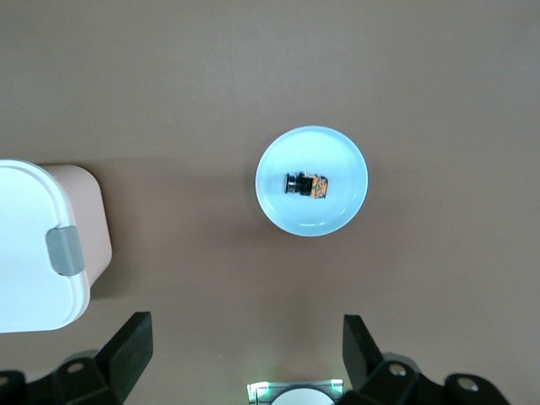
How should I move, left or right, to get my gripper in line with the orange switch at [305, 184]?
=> right
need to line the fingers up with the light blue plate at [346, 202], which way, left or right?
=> right
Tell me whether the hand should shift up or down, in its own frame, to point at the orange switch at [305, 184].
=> up
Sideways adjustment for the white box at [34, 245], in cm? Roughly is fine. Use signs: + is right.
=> -29
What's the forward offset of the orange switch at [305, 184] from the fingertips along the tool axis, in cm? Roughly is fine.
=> 37
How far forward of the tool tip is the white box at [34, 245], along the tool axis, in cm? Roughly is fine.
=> 25
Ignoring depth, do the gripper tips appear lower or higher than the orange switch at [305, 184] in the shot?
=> lower
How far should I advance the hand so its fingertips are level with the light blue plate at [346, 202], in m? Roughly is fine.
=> 0.40
